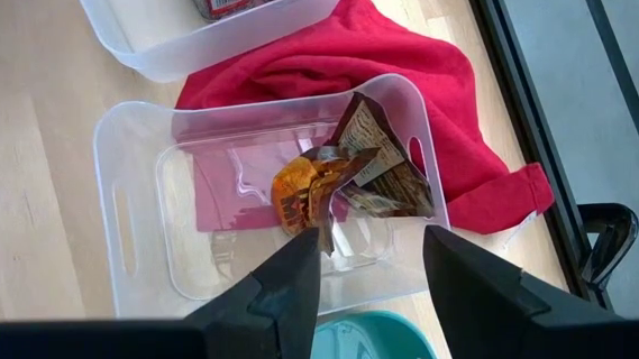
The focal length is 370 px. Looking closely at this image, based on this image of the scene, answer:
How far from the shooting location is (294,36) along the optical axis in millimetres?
270

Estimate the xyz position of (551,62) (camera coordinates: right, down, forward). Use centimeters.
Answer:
(91.3, -46.1, 138.8)

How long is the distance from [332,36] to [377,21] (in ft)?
0.234

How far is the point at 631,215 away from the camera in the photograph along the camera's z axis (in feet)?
1.000

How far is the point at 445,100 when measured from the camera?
0.938 feet

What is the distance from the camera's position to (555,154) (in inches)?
12.81

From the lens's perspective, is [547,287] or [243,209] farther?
[243,209]

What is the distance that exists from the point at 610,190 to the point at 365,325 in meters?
1.519

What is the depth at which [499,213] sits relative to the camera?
28.1cm

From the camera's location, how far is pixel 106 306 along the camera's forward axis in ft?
0.866

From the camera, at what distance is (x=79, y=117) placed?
0.918 ft

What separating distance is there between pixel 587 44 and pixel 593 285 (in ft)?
5.099

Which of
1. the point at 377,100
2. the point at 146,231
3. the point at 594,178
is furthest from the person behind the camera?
the point at 594,178

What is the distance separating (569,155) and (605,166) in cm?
16.7

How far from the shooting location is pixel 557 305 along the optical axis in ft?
0.197

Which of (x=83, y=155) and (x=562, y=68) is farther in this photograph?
(x=562, y=68)

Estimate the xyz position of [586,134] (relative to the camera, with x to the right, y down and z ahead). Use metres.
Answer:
(1.040, -0.177, 1.365)

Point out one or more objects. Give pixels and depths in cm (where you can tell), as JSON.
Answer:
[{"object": "brown-amber packet", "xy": [315, 190], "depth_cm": 21.2}, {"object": "clear bin", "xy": [135, 222]}, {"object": "red cloth", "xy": [347, 61], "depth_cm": 24.7}]
